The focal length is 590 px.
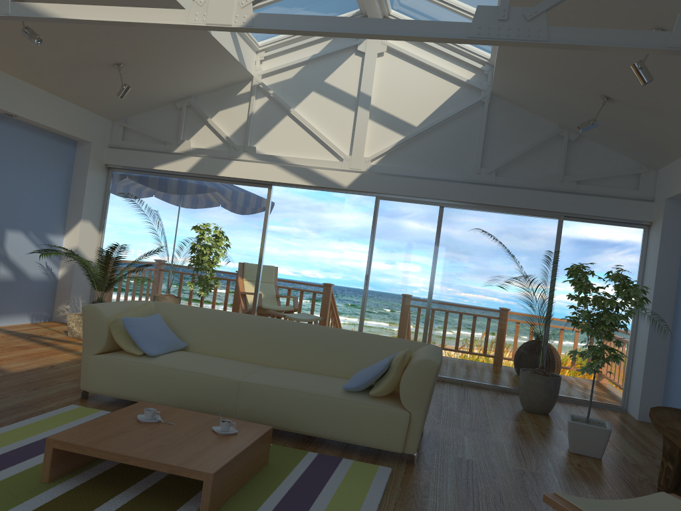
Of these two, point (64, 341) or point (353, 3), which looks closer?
point (64, 341)

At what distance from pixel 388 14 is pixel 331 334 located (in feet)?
13.6

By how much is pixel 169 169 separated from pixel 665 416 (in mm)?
5814

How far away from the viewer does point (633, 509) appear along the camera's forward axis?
7.10 feet

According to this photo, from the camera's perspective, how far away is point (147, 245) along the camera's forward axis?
24.2 feet

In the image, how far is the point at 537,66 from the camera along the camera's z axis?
5.24 metres

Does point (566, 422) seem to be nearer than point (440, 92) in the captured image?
Yes

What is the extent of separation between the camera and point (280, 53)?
23.3 feet

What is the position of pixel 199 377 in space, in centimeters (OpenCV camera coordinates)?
(-91, 78, 379)

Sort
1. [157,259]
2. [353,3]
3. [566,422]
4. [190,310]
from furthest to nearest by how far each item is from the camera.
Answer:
1. [157,259]
2. [353,3]
3. [566,422]
4. [190,310]

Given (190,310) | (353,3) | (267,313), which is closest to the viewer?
(190,310)

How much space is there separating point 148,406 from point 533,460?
2532 mm

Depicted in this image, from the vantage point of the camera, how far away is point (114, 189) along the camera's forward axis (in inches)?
296

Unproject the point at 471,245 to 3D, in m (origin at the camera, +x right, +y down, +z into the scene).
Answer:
(1.46, -0.11, 6.55)

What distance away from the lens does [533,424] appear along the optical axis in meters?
5.05

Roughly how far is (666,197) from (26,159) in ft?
21.8

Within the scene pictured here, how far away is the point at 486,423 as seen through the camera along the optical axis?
15.9 ft

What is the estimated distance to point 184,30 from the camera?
5711 millimetres

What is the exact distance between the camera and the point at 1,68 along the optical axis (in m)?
5.61

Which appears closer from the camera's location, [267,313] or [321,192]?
[267,313]

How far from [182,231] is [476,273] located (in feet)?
11.7

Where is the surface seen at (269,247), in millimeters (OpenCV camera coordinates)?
(-1623, -189, 13385)

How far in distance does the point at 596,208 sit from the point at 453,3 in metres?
2.58
